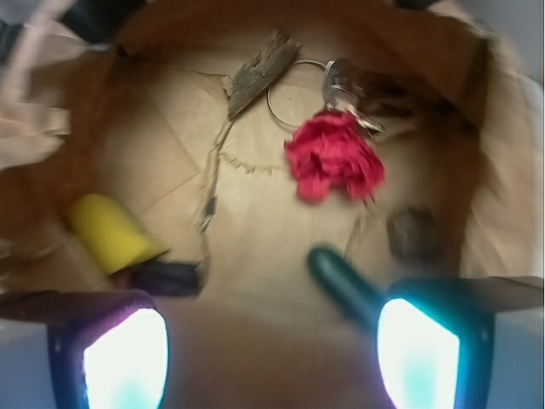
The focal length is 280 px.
Straight-line distance, pixel <209, 267> to the plastic pickle @ <341, 281> in cm? Answer in a sentence.
=> A straight line from pixel <209, 267> to the plastic pickle @ <341, 281> would be 9.1 cm long.
Camera-to-plastic pickle @ <341, 281> range in cm? Answer in a sentence.
=> The plastic pickle @ <341, 281> lies at roughly 18.0 cm from the camera.
Pixel <410, 112> — depth in cm? Answer in a sentence.
=> From the lens, pixel <410, 112> is about 19.0 cm away.
What's the distance from my viewpoint to pixel <169, 275> in cm? Answer in a sentence.
=> Pixel <169, 275> is at a depth of 19.9 cm.
How far away does pixel <209, 267> sit from the point where this was shot in cm? Answer in a sentence.
=> The distance from the camera to pixel <209, 267> comes out to 20.1 cm.
If I drew a straight line from pixel <169, 275> to pixel <200, 362>, how long would it be in cm? Answer in a sentence.
=> Taking depth into account, pixel <169, 275> and pixel <200, 362> are 6.6 cm apart.
What's the distance from my viewpoint to pixel <299, 269> in cm? Answer in a sentence.
=> The distance from the camera to pixel <299, 269> is 20.0 cm.
Could you tell me how far apart pixel <299, 269> and pixel <410, 112> really are in cm? Answer in a sentence.
=> The 3D distance between pixel <299, 269> and pixel <410, 112> comes to 13.4 cm.
